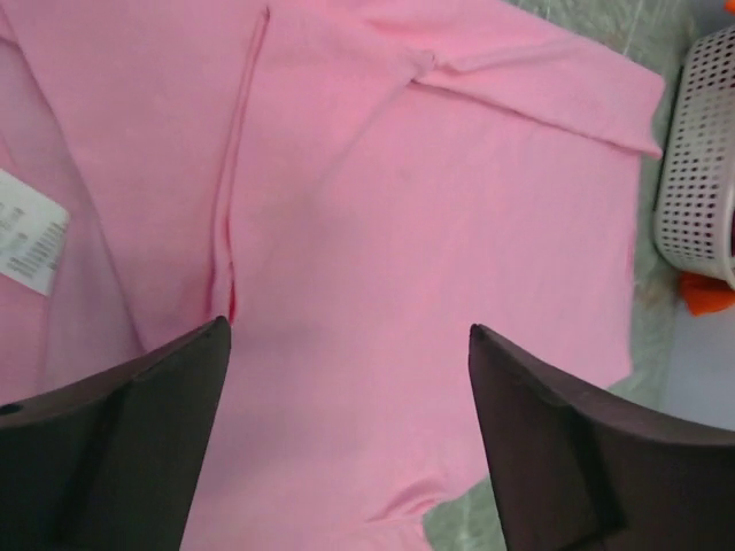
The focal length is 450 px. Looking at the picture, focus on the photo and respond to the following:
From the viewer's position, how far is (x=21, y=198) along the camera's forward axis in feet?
0.53

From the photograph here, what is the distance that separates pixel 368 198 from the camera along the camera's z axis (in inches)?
10.51

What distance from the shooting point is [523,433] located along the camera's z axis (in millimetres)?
98

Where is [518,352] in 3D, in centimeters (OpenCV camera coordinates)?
(3.9, 1.9, 11.4)

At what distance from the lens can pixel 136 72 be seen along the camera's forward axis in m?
0.18

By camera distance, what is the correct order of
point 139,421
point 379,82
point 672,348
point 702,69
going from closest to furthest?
point 139,421 < point 379,82 < point 702,69 < point 672,348

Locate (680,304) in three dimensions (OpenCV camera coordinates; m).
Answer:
(0.508, 0.043, 0.718)

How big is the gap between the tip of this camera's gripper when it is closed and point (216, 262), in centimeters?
9.3

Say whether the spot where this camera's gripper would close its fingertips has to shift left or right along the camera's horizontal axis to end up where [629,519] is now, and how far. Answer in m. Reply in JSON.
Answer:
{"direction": "right", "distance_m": 0.043}

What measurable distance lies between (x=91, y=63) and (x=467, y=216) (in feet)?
0.80

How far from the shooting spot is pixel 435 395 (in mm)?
330

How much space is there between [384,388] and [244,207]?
149mm

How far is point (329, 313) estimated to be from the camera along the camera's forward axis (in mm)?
258

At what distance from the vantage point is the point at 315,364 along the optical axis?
256 mm

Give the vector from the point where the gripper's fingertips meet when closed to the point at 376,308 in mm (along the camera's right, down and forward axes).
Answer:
(12, 1, 132)

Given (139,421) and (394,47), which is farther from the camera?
(394,47)

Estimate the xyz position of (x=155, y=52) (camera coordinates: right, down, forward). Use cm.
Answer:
(-8.7, -9.4, 18.5)

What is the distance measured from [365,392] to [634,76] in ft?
1.49

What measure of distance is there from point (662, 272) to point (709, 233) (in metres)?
0.12

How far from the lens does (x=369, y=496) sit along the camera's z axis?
0.966 ft

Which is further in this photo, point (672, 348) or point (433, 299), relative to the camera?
point (672, 348)

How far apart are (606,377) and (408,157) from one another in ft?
1.38

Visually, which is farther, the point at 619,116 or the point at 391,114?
the point at 619,116

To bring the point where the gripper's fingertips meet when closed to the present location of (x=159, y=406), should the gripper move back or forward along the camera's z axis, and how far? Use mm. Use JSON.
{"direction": "back", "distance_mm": 50}

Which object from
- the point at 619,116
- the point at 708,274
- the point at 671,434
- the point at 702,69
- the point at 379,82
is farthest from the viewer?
the point at 708,274

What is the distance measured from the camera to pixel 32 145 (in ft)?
0.53

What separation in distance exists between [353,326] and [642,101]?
1.497ft
